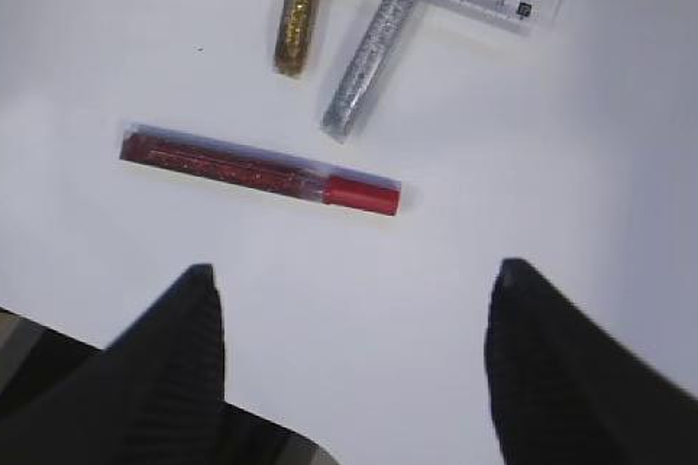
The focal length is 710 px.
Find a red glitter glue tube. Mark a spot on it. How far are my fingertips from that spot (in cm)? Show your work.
Where the fingertips would meet: pixel (350, 280), depth ~ 12.1 cm
Red glitter glue tube: pixel (207, 160), depth ~ 32.3 cm
Forward = object depth - fingertip depth = 32.3 - 12.1 = 20.2 cm
Right of the fingertips ~ -6.7 cm
Down from the fingertips ~ -1.2 cm
Total distance = sqrt(forward**2 + right**2 + down**2) = sqrt(20.2**2 + (-6.7)**2 + (-1.2)**2) = 21.3 cm
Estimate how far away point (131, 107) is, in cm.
33.7
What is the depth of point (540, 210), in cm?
31.4
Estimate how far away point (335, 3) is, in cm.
31.5
